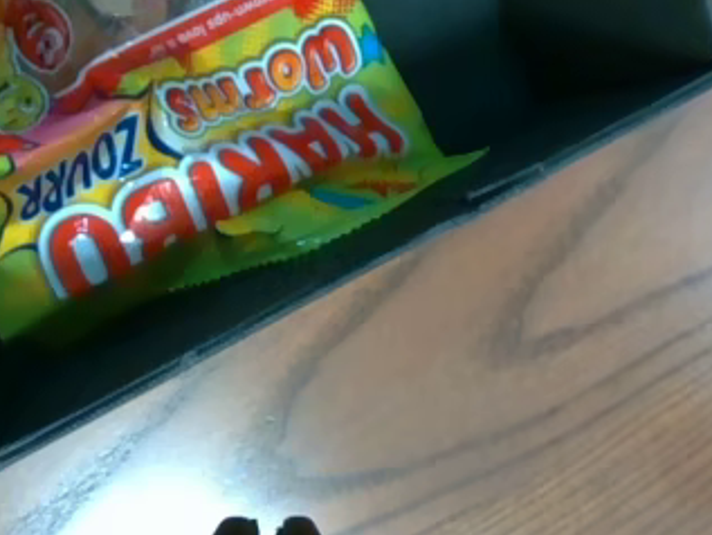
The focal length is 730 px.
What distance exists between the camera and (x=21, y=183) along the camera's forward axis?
17.4 cm

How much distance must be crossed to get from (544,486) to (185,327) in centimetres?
17.5

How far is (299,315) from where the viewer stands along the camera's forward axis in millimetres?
240

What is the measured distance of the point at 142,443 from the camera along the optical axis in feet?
0.732

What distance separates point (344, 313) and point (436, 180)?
0.061 meters

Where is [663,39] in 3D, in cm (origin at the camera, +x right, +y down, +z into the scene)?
(7.9, -5.9, 20.4)

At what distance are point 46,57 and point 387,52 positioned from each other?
9.8 cm

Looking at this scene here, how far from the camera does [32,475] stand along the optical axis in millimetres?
211

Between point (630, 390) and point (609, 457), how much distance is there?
0.027 metres

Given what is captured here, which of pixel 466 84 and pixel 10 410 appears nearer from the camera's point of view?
pixel 10 410

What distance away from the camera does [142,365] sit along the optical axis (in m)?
0.150

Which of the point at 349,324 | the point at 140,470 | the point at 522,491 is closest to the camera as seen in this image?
the point at 140,470

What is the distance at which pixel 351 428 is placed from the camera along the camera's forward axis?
0.250 m

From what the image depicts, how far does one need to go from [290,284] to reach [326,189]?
4.5 cm

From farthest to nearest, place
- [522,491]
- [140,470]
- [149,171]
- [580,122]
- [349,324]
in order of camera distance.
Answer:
[522,491], [349,324], [140,470], [580,122], [149,171]

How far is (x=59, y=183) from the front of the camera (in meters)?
0.175

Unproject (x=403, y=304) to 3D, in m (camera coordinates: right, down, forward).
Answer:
(0.015, 0.013, 0.253)

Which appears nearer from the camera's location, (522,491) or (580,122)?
(580,122)

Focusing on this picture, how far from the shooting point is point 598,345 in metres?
0.285

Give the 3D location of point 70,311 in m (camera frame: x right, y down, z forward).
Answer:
(-0.073, 0.011, 0.179)

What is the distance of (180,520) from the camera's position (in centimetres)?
23.0

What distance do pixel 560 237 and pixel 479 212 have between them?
114 mm

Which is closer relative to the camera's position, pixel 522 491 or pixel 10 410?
pixel 10 410
